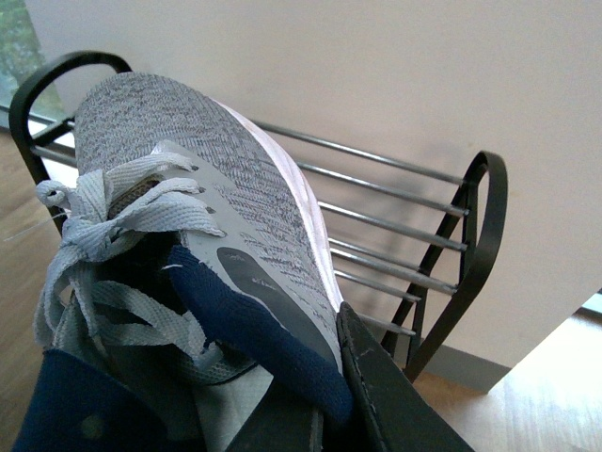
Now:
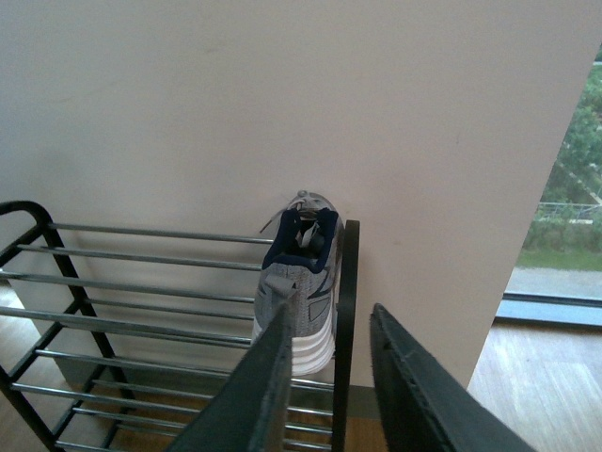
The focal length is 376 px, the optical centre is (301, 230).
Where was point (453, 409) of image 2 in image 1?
on the gripper
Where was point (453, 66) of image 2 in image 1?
[563, 77]
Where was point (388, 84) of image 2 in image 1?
[482, 81]
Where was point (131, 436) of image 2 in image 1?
hidden
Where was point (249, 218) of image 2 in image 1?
hidden
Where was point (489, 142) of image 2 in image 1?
[573, 168]
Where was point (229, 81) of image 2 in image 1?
[310, 40]
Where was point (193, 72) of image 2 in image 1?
[273, 22]
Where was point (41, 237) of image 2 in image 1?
hidden
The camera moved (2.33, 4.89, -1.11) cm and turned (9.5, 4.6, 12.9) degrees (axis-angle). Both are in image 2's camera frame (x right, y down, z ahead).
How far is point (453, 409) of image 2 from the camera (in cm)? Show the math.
In image 1: it moves with the camera, so can't triangulate
Depth ≈ 6.4 cm
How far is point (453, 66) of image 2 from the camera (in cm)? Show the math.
In image 1: (563, 77)
Lens distortion: small
Corrected for the turn = (563, 77) rotated by (-9.5, -4.6, -12.9) degrees = (478, 106)
Shift in y = 106 - 66 = 40 px
Pixels from centre = 106 - 230 = -124 px
Depth = (focal length * move down - pixels from centre * move ahead) / shift = (376 * 4.89 - (-124) * (-1.11)) / 40 = (1838.64 - 137.64) / 40 = 1701 / 40 = 42.5 cm
